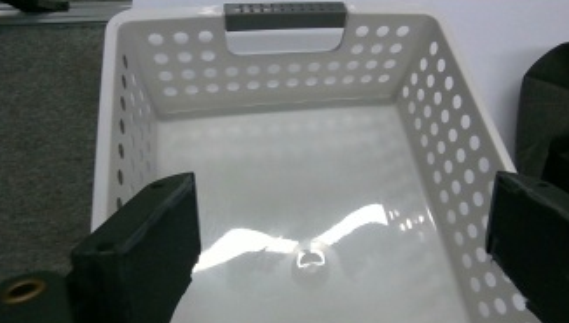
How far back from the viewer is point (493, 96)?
1.073 ft

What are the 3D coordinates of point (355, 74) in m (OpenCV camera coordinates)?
(0.054, -0.066, 0.287)

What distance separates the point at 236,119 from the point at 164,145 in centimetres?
5.5

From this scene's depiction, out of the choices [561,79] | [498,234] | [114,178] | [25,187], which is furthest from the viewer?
[25,187]

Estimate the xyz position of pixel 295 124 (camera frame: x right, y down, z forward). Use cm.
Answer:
(0.9, -2.8, 29.3)

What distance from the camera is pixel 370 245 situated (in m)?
0.253

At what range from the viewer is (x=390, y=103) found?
0.311m

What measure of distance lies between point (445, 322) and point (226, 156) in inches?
7.29

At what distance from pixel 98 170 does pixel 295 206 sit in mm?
126

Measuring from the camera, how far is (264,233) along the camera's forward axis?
25.3 centimetres

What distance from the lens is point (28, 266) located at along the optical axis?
0.863m

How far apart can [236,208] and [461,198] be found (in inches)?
5.81

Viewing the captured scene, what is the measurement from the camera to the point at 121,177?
202mm

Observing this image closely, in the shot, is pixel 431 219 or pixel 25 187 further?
pixel 25 187

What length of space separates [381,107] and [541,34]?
0.709ft

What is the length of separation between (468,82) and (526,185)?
15.9 centimetres

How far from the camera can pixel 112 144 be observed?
7.65 inches

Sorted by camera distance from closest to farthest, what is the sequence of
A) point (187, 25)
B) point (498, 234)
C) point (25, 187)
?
point (498, 234), point (187, 25), point (25, 187)

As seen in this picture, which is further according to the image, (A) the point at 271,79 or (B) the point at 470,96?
(A) the point at 271,79

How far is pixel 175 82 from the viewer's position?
267mm

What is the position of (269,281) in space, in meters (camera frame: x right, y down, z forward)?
(-0.009, 0.076, 0.238)

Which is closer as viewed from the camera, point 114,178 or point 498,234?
point 498,234

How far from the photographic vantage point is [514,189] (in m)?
0.084
